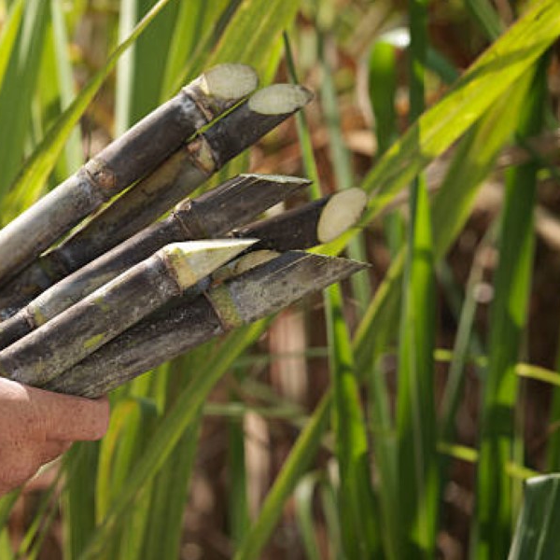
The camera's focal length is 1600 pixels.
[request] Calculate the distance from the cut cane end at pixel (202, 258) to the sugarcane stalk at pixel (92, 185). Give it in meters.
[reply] ~0.146 m
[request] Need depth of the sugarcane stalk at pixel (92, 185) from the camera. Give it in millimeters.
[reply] 1190 mm, roughly.
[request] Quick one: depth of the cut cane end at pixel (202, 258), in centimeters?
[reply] Its depth is about 107.9 cm.
